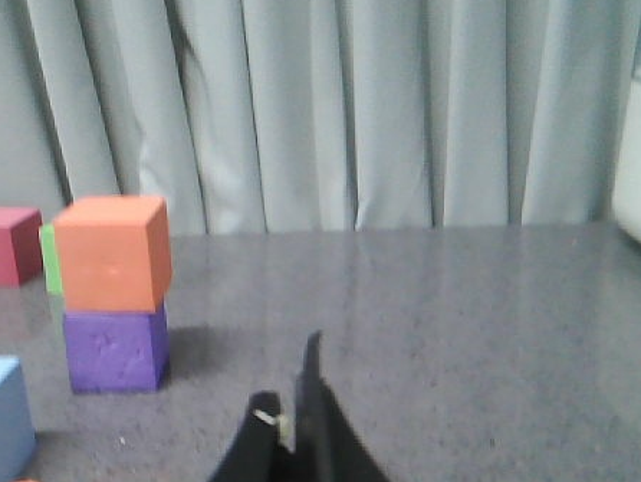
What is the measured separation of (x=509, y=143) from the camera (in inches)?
31.64

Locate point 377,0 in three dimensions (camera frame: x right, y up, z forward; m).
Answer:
(0.057, 0.243, 0.727)

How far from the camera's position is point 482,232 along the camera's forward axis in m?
0.807

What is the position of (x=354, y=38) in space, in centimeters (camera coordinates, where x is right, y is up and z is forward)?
(3.5, 21.1, 74.5)

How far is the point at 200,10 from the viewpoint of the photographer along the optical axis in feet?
2.403

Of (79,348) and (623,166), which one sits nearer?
(79,348)

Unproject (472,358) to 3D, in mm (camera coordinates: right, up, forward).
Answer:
(110, -86, 525)

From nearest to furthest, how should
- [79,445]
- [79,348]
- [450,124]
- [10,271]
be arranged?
[79,445] → [79,348] → [10,271] → [450,124]

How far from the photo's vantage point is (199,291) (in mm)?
653

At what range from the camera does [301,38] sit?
75.4 centimetres

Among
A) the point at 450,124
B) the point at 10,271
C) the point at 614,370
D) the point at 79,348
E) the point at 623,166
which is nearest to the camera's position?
the point at 79,348

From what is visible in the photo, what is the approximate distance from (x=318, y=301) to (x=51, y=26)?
39.9 cm

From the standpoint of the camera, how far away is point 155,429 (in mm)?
440

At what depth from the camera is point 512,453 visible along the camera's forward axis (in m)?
0.417

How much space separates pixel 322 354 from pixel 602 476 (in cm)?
20.7

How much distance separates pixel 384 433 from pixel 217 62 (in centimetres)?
46.2

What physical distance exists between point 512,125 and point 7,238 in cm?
53.8

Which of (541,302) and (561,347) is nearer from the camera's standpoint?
(561,347)

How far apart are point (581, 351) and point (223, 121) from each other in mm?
435

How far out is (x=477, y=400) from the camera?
471mm

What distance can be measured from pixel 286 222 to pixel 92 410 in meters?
0.395

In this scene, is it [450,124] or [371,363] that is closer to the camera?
[371,363]

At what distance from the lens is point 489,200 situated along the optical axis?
2.678ft
